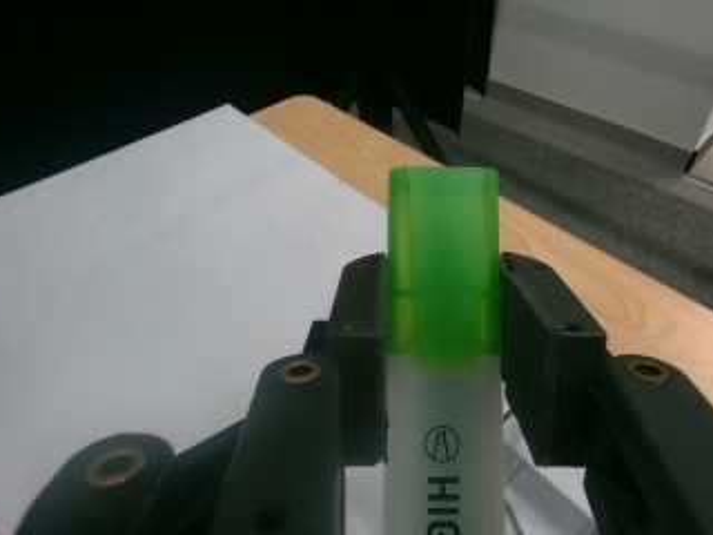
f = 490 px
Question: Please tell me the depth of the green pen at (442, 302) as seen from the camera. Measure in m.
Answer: approx. 0.089 meters

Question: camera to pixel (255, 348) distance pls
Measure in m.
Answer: approx. 0.310 meters

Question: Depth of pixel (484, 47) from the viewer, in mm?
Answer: approx. 1715 millimeters

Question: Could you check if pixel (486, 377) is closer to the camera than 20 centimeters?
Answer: yes

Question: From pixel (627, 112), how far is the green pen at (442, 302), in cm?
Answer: approx. 170.1 centimeters

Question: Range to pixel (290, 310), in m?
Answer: approx. 0.330 meters

